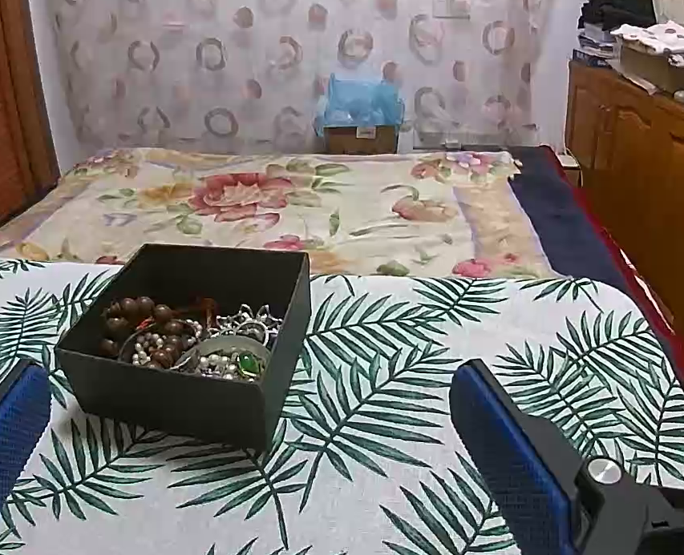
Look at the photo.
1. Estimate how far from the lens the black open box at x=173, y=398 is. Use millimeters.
about 250 millimeters
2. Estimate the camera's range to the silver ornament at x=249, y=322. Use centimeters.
about 33.8 centimeters
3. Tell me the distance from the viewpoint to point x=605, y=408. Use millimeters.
about 280 millimeters
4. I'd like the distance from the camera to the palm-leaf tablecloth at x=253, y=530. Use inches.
about 8.7 inches
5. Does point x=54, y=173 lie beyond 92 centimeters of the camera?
yes
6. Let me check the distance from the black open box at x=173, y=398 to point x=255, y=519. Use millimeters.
about 79 millimeters
